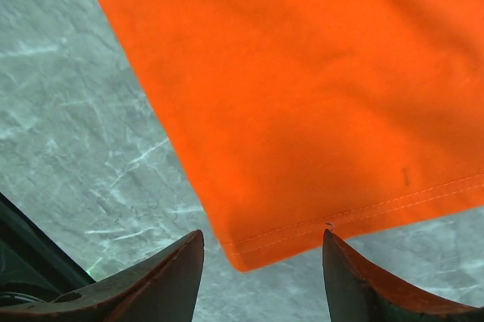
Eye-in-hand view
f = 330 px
Could you work out how far sideways the hand has to go to line up with the cloth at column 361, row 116?
a. right: 47 millimeters
b. left: 47 millimeters
Answer: a
How much more forward travel do the fingers need to be level with the cloth?
a. 92 millimeters
b. 49 millimeters
Answer: b
